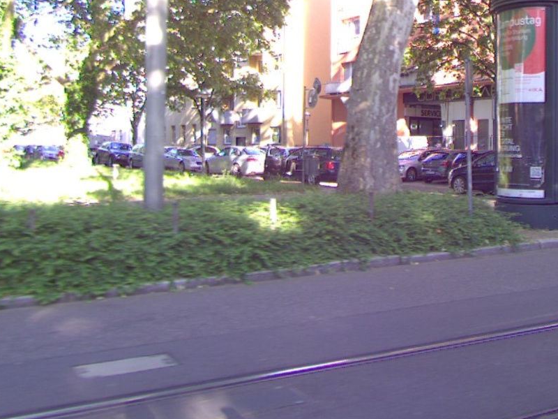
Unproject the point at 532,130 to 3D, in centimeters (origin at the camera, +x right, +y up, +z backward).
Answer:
(468, 139, -1222)

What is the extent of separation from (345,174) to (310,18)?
140 ft

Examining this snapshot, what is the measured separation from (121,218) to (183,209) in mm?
920

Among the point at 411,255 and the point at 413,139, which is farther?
the point at 413,139

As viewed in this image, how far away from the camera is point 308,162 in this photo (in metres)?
21.1

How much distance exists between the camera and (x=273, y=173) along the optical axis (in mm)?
22844

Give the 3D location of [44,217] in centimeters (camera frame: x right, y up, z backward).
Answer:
(-268, -7, -834)

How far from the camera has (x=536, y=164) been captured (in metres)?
12.2

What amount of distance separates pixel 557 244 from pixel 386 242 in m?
2.95

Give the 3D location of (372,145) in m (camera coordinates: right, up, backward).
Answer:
(1.66, 1.08, -11.93)

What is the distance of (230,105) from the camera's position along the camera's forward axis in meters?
59.4

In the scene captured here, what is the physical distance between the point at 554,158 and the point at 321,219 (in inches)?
206

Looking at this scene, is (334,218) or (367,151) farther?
(367,151)

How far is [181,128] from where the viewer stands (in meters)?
69.6

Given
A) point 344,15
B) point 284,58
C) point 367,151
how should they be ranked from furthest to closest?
1. point 284,58
2. point 344,15
3. point 367,151

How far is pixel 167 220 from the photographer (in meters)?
9.00

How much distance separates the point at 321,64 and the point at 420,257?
45.4m

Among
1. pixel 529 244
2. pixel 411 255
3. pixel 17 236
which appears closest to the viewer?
pixel 17 236

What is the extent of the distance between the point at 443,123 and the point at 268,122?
19.7 meters

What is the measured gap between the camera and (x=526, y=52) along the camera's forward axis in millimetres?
12113

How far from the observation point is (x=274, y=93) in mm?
54058

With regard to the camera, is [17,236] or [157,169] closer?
[17,236]

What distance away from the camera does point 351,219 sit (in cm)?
1002
